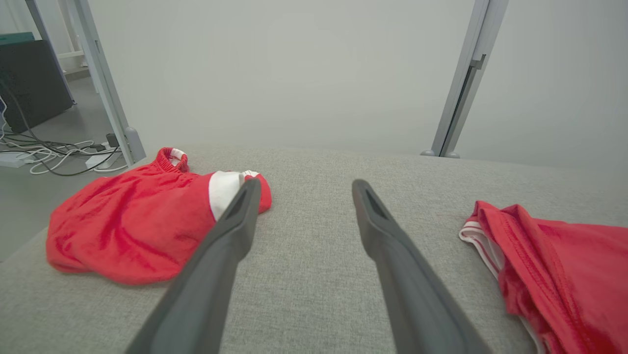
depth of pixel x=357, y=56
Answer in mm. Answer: Its depth is about 599 millimetres.
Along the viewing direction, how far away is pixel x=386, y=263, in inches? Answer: It's roughly 2.8 inches from the lens.
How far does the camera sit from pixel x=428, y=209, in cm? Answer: That's 27.7 centimetres.
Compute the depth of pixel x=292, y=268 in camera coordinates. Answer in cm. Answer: The depth is 21.1 centimetres.
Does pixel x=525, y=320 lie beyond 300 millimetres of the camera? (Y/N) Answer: N
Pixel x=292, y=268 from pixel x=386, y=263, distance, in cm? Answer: 15.7 centimetres
